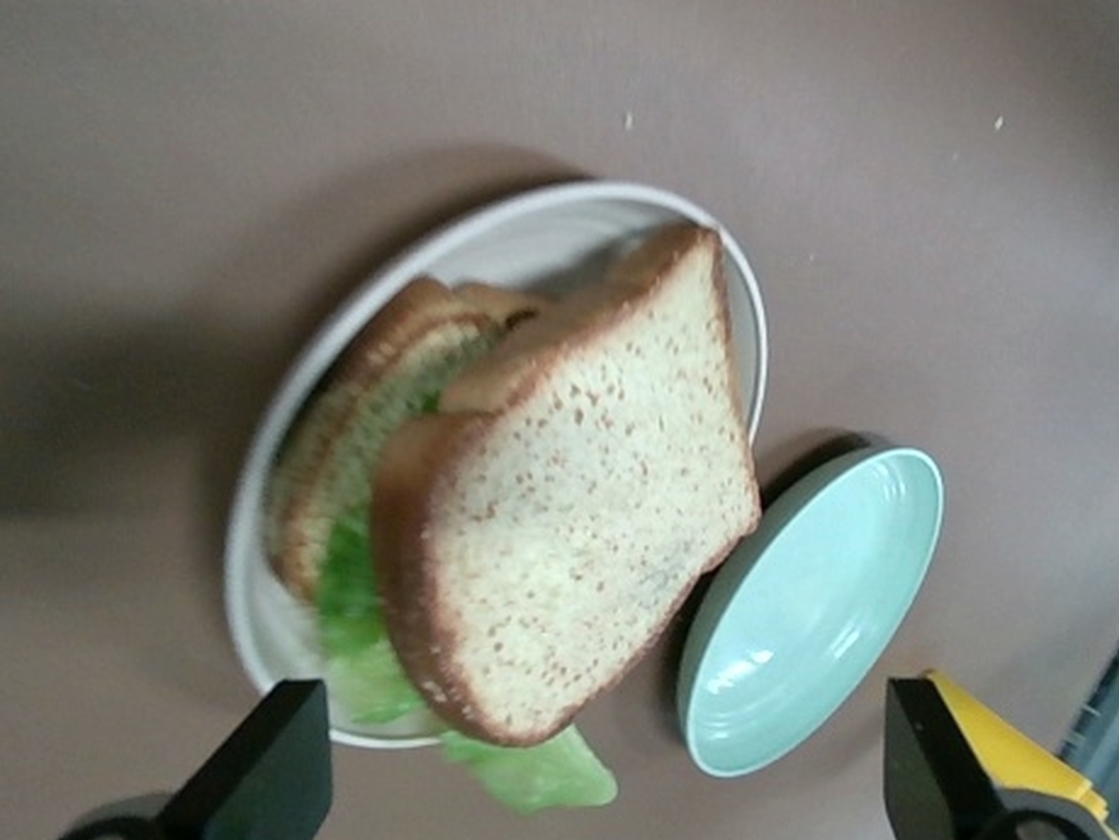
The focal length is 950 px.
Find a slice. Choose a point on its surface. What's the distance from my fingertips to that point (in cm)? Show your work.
Where the fingertips would meet: pixel (610, 698), depth ≈ 16.4 cm
Slice: pixel (550, 514), depth ≈ 26.5 cm
Forward = object depth − fingertip depth = 26.5 − 16.4 = 10.1 cm
Right of the fingertips ≈ -2.3 cm
Down from the fingertips ≈ -1.4 cm
Distance = √(forward² + right² + down²) = √(10.1² + (-2.3)² + (-1.4)²) = 10.5 cm
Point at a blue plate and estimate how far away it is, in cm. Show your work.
Pixel: (803, 605)
Opposite edges: (699, 763), (908, 449)
Span in pixels = √((908 − 699)² + (763 − 449)²) = 377 px
Physical span ≈ 19.6 cm
Distance from the camera = focal length × physical span ÷ span in pixels = 950 × 19.6 ÷ 377 = 49.4 cm
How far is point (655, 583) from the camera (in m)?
0.318
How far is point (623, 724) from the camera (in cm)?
45.4
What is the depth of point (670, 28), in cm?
29.1
